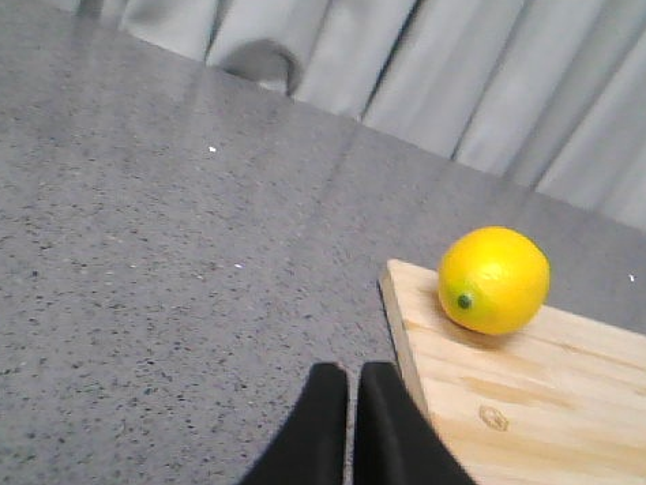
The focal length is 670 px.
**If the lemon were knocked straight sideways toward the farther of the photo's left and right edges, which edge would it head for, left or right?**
left

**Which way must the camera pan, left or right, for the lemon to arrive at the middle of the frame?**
right

